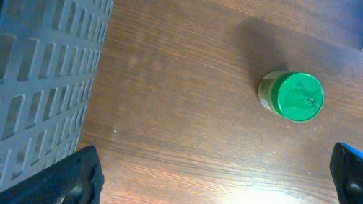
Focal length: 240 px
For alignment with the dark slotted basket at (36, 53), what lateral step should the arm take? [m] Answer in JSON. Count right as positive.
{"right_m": -0.121}

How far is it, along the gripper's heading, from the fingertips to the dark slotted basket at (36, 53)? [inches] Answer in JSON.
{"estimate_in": 3.0}

